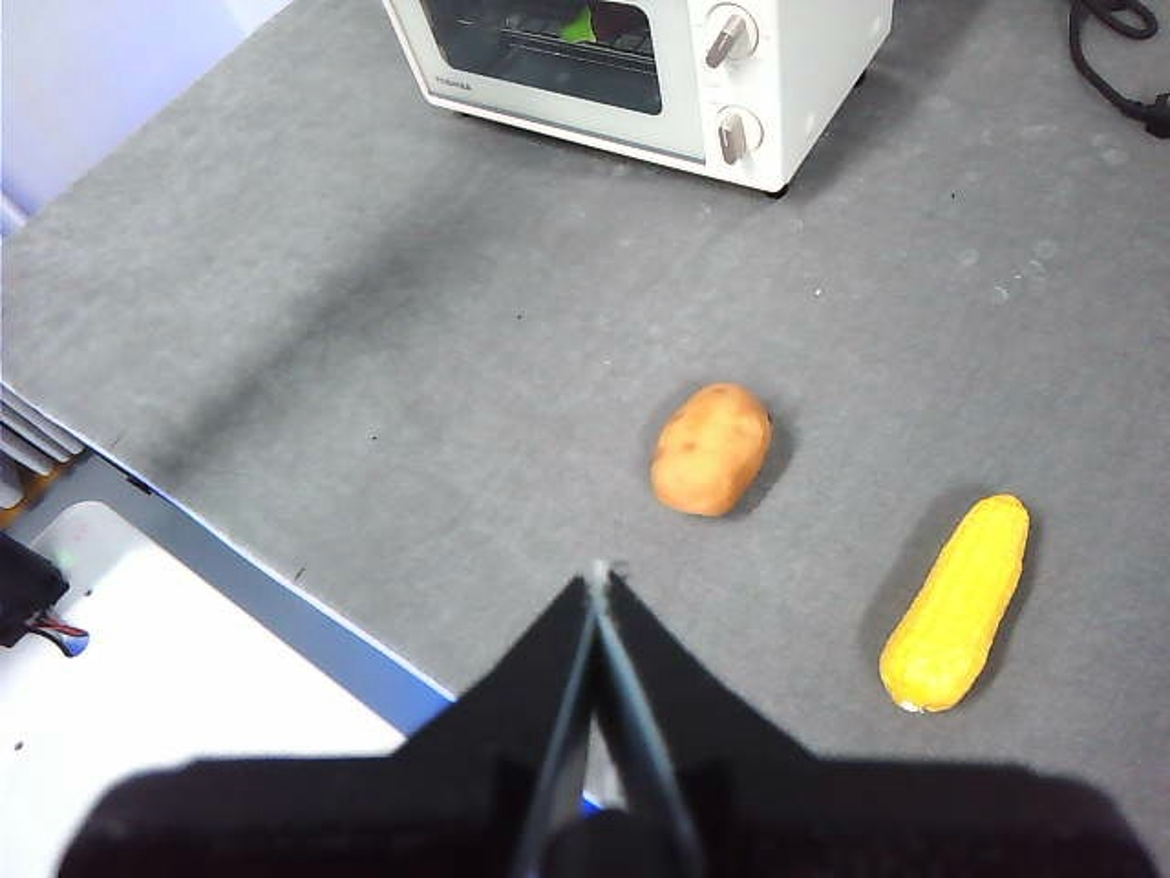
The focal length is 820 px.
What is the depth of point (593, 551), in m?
0.520
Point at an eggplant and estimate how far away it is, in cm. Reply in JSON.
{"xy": [580, 28], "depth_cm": 60.0}
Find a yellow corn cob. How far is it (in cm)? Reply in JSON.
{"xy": [955, 600], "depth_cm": 41.9}
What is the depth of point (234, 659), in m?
0.528
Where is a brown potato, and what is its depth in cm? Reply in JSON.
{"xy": [712, 449], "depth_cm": 48.0}
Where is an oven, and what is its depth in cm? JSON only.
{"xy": [805, 55], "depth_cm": 56.6}
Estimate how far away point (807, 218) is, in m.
0.634
